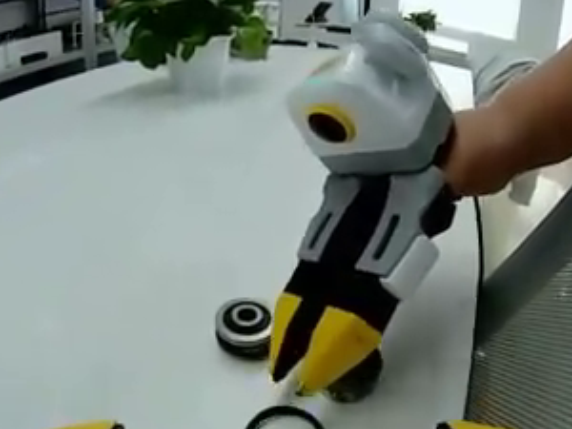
Estimate the camera's range to the surface at (31, 96). I need it in inches. Number only.
=> 36.6
The surface at (349, 428) and the surface at (239, 94): which is further from the camera?
=> surface at (239, 94)
What depth would a depth sensor at the camera report for the surface at (565, 309)? I need it in inches. Number only.
=> 9.0
Which is closer: the surface at (347, 136), the surface at (197, 206)?
=> surface at (347, 136)
Estimate depth: the surface at (267, 412). I need it in inches. Number only.
=> 8.2
